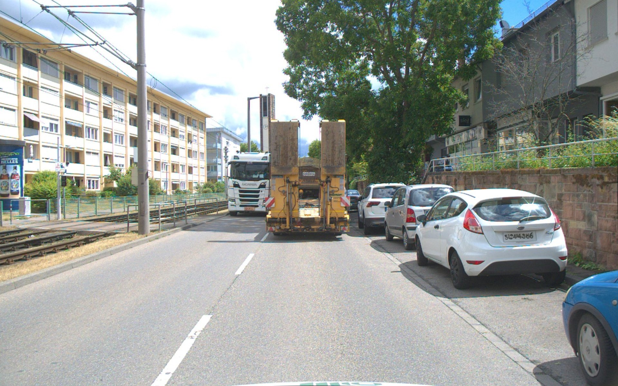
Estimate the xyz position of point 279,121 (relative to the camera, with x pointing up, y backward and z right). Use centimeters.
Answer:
(190, -1525, -101)

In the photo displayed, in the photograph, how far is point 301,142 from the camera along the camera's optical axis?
15524 mm

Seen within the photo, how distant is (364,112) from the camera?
27.3 m

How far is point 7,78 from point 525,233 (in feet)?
156

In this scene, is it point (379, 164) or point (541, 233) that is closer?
point (541, 233)

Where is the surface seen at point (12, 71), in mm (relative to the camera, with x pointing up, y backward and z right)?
(9621, -44407, -25792)

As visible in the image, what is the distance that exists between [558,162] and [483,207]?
142 inches

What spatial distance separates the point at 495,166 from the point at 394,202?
298cm

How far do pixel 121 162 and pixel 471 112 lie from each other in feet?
156

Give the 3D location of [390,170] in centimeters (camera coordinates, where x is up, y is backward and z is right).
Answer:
(95, -2597, 384)

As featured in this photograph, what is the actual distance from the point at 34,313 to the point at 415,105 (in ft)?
66.8

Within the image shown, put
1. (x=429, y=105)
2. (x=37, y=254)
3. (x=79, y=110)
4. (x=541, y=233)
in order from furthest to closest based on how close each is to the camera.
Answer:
(x=79, y=110) > (x=429, y=105) > (x=37, y=254) > (x=541, y=233)

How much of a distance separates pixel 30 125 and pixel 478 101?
40.3 m

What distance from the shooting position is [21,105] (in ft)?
148

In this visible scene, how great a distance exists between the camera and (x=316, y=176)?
26.4 metres

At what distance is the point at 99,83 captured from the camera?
193 ft

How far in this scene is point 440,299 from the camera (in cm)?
739

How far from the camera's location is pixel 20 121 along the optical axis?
45190mm

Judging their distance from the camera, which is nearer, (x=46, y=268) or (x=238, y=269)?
(x=238, y=269)

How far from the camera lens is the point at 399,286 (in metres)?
8.43

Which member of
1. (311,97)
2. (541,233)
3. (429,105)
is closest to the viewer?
(541,233)

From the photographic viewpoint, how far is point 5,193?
96.4ft

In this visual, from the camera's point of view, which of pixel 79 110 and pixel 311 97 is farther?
pixel 79 110
